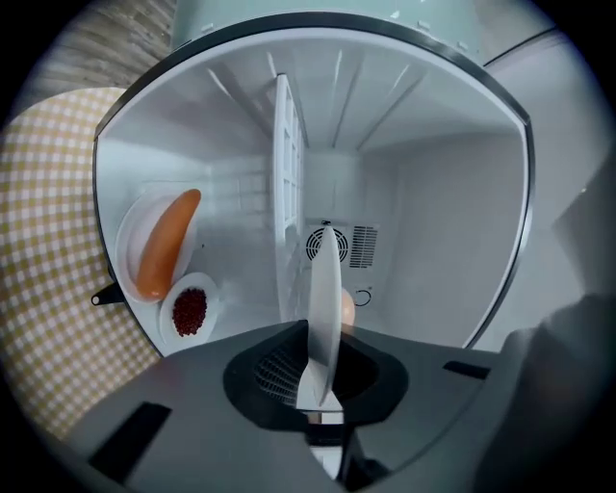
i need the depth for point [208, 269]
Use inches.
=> 11 inches
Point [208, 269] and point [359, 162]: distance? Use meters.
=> 0.37 meters
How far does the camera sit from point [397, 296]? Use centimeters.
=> 24 centimeters
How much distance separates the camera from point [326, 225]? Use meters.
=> 0.26 meters
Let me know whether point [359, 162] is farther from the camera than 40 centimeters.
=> no
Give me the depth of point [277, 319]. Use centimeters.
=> 31 centimeters
